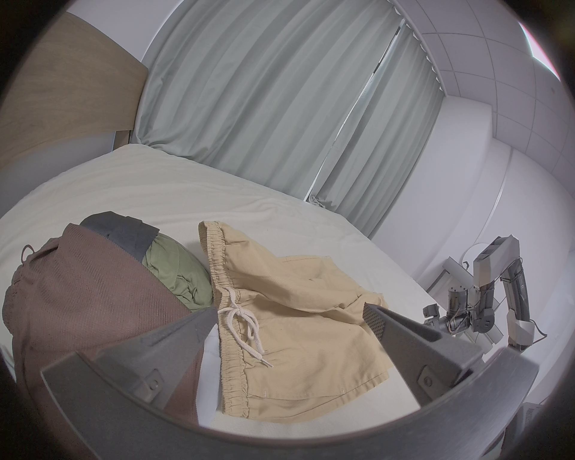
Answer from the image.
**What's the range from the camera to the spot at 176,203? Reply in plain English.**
The estimated depth of the spot at 176,203 from the camera is 39.3 centimetres.

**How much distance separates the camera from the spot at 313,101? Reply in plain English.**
The spot at 313,101 has a depth from the camera of 94.0 centimetres.

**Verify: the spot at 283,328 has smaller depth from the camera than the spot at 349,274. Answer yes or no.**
Yes.

